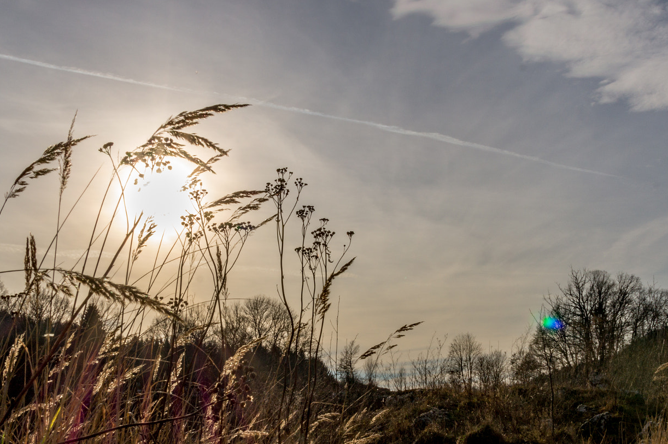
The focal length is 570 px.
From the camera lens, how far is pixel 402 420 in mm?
8695

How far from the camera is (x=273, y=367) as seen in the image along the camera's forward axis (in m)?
4.72

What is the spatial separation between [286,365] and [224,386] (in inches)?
16.2

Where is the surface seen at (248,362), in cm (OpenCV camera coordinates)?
(-50, 83, 334)

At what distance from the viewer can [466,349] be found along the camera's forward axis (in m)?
11.9

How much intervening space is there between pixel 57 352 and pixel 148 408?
0.61m

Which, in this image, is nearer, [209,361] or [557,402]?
[209,361]

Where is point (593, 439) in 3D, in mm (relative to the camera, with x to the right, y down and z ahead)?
(3204, 2701, 6793)

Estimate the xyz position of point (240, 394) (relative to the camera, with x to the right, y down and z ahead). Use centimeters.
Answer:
(-48, 91, 297)

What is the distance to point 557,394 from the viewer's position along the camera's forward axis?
8.93 m

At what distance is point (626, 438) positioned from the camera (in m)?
6.49

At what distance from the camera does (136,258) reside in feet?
7.00

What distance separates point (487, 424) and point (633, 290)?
3106cm

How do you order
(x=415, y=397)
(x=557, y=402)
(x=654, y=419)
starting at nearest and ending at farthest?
(x=654, y=419)
(x=557, y=402)
(x=415, y=397)

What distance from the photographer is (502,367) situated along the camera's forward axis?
12323 millimetres

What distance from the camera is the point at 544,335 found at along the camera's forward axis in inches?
484

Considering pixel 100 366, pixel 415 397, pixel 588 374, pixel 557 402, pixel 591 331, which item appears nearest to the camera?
pixel 100 366

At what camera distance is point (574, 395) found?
8876mm

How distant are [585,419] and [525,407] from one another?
1.18m

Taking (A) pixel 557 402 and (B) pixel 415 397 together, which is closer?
(A) pixel 557 402

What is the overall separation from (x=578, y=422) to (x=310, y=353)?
6.52m

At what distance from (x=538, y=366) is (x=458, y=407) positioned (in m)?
4.19
